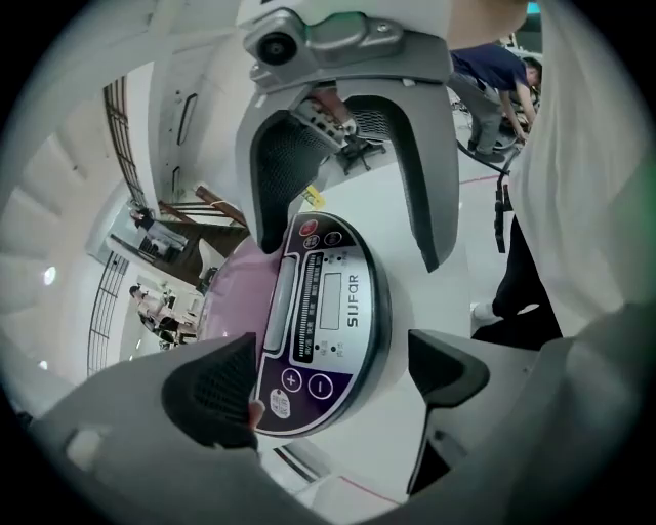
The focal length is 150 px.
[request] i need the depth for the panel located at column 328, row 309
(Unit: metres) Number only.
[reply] 0.099
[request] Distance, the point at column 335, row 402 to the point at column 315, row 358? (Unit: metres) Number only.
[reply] 0.029
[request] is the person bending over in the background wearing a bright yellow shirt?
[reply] no, it's dark blue
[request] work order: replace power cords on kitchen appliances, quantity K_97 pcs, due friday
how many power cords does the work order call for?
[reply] K_97 pcs
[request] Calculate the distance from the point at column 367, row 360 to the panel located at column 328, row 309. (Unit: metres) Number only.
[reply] 0.040
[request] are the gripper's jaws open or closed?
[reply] open
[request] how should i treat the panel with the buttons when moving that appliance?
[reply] gently, without pressing the buttons
